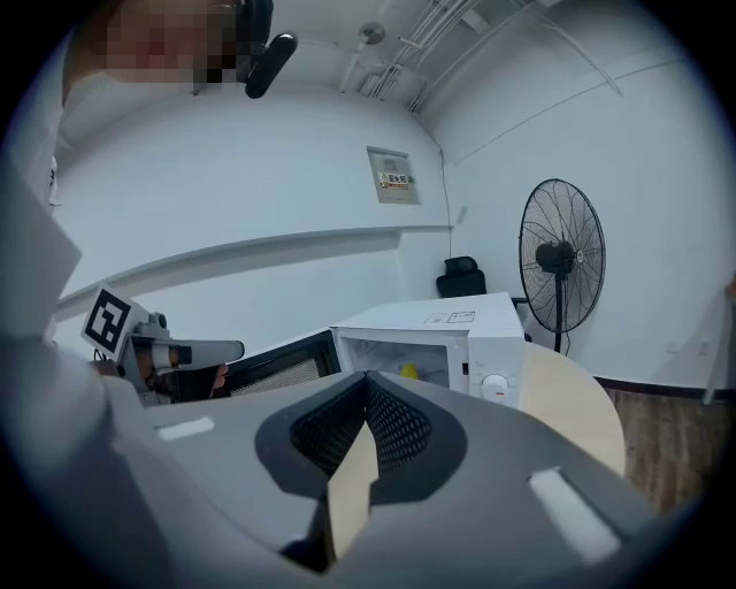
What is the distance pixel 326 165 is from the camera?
42.74 inches

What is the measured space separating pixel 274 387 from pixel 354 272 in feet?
3.41

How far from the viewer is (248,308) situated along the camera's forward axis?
1016 millimetres

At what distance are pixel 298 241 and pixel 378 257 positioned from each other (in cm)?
63.5

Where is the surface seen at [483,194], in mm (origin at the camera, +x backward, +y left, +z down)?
(-1282, -1029, -855)

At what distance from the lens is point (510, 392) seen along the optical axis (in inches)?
7.46

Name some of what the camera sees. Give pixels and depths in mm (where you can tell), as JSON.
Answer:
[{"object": "standing fan", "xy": [561, 258]}, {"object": "corn", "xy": [408, 372], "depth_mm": 448}]

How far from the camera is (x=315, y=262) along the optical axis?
1.20 metres

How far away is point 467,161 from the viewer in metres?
1.30

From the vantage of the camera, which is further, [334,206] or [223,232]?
[334,206]

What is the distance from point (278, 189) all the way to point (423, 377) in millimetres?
1282

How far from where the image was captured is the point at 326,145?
1079 millimetres

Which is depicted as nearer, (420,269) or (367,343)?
(367,343)

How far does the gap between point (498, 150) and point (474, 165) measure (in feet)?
0.88

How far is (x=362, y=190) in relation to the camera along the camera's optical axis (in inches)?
47.16

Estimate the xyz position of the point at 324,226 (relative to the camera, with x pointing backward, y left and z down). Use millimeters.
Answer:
(-1087, 291, -422)

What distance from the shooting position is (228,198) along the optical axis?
2.742 ft
